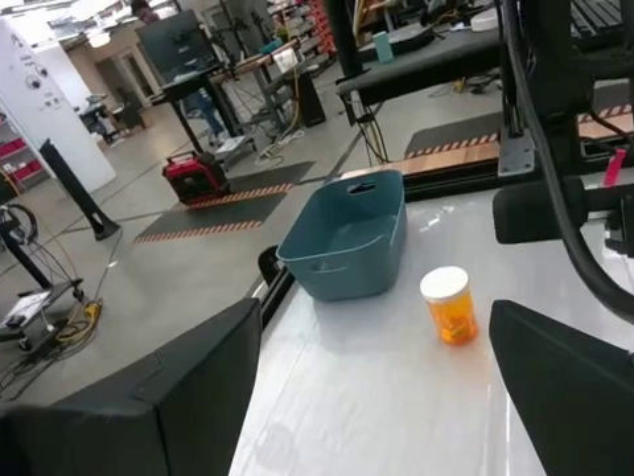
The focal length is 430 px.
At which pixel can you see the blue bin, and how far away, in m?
(345, 238), 0.655 m

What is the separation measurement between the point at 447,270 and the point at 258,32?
4.72m

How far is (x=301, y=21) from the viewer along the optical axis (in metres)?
4.86

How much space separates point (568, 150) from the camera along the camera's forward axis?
56.2 centimetres

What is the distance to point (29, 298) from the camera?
3.17 meters

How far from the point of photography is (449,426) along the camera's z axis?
0.34 metres

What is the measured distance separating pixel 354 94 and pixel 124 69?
533.3 centimetres

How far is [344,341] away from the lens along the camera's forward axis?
0.48 m

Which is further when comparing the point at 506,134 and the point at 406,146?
the point at 406,146

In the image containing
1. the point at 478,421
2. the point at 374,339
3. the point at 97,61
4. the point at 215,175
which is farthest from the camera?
the point at 97,61

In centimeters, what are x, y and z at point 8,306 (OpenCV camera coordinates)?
(-230.6, 51.1, 329.6)

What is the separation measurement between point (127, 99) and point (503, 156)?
5.82 metres

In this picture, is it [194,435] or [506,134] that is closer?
[194,435]

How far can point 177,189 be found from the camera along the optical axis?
3989mm

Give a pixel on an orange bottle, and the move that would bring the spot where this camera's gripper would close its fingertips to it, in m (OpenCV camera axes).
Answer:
(449,307), offset (0.105, 0.043, 0.275)

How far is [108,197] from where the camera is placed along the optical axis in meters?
5.24

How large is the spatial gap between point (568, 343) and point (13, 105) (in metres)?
5.66

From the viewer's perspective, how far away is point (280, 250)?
54.8 centimetres

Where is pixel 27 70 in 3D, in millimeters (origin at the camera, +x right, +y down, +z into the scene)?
(-3056, -1766, 4656)
